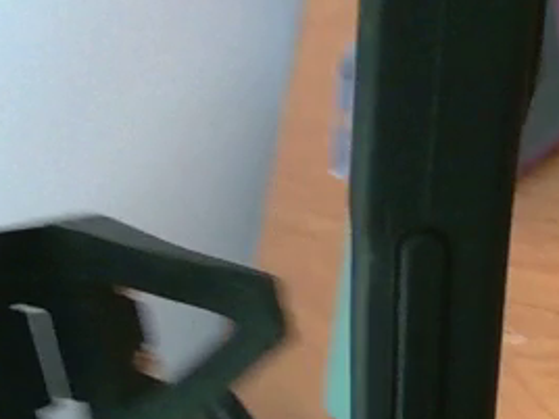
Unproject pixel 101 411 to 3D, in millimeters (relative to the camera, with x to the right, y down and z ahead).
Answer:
(-43, 50, 207)

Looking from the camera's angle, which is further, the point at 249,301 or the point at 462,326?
the point at 249,301

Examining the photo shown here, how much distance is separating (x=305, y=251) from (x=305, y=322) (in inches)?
1.83

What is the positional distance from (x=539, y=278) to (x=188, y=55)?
0.440 metres

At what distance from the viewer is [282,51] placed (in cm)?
68.3

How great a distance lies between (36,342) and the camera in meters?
0.220

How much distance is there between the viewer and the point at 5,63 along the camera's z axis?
0.631 meters

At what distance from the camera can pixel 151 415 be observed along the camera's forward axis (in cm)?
19.7

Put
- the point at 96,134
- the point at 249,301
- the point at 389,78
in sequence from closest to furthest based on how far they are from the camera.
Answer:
the point at 389,78, the point at 249,301, the point at 96,134

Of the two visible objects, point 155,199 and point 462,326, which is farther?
point 155,199

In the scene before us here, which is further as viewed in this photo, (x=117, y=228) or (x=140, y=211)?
(x=140, y=211)

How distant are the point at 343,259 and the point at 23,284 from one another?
10.36 inches

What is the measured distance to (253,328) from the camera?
171 millimetres

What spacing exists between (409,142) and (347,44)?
46.2cm

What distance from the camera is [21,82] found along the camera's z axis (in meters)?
0.637

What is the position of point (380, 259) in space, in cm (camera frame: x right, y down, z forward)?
(0.6, 0.3, 5.2)

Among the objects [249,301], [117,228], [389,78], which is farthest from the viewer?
[117,228]

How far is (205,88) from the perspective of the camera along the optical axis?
67.2 cm

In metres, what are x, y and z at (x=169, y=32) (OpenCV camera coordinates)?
(-0.082, -0.137, 0.659)

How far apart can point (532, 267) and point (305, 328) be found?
0.757 feet

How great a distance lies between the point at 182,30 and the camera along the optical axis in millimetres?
661

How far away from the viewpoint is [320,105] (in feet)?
1.756

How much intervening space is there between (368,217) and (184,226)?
0.638m
